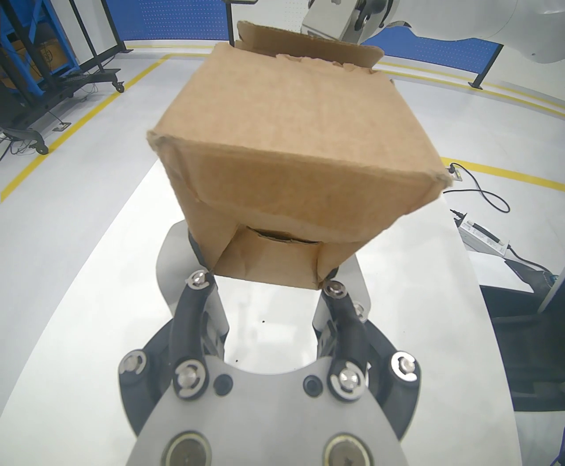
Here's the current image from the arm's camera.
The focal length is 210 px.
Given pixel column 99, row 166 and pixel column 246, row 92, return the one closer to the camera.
The nearer one is pixel column 246, row 92.
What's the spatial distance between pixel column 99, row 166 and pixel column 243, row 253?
Close to 167.0 centimeters.
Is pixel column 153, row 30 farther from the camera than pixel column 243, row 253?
Yes.
